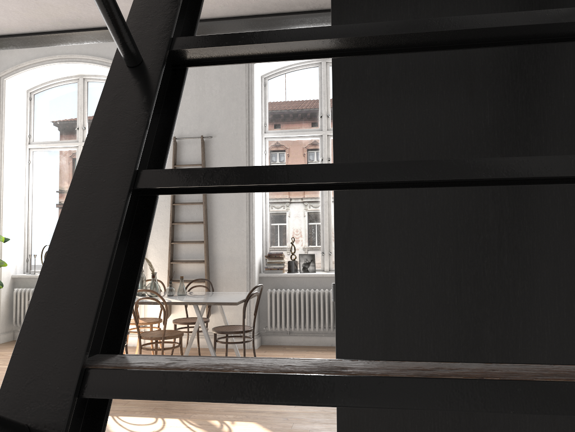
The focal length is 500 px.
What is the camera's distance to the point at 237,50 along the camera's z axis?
29.5 inches

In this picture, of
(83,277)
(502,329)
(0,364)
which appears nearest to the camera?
(83,277)

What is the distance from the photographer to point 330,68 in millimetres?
6988

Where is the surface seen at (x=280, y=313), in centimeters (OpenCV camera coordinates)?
(-9, 122, 659)

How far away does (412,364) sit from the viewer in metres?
0.50

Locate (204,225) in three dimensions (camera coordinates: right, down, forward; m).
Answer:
(-1.09, 0.07, 6.50)

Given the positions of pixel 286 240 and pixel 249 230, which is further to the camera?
pixel 286 240

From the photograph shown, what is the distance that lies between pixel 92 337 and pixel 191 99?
656 cm

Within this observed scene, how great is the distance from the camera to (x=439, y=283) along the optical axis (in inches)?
44.8

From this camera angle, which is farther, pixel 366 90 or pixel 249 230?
pixel 249 230

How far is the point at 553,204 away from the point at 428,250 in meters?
0.29

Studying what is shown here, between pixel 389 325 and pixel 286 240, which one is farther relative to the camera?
pixel 286 240

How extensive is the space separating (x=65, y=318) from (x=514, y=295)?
0.95 metres

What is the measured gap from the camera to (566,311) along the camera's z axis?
1095mm

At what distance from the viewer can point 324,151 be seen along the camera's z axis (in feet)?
22.6

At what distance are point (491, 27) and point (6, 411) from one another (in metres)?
0.72

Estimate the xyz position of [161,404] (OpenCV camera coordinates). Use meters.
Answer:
(-1.05, 1.54, 4.16)

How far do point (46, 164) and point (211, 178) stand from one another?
787 centimetres

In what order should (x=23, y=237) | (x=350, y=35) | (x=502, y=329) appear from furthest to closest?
(x=23, y=237), (x=502, y=329), (x=350, y=35)

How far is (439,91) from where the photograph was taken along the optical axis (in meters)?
1.16

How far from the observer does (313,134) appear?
6.93 metres

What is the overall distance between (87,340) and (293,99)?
6800 mm

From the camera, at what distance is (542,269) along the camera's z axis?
1.11 m
